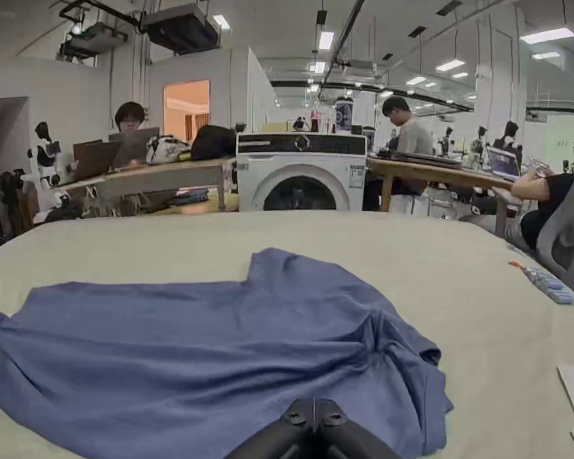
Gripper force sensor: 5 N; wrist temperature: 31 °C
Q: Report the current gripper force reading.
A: 5 N
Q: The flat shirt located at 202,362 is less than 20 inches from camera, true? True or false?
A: True
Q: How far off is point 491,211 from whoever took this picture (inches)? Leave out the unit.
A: 121.5
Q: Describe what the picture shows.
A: A blue cloth lies rumpled on a pale table in front of a dark gripper, with a white washing machine and people at desks in a workshop-like room behind it.
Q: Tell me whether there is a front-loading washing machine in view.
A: Yes, there is.
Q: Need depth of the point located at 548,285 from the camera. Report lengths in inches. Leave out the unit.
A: 16.0
